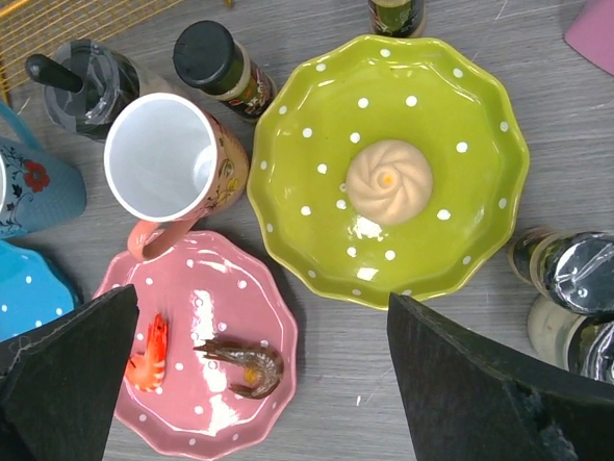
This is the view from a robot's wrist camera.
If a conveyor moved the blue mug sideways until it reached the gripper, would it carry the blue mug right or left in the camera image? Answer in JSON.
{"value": "right"}

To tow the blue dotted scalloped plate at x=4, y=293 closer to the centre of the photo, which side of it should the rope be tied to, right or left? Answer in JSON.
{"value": "right"}

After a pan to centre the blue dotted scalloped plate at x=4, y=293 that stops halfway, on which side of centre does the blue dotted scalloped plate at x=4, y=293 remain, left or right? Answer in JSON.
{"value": "left"}

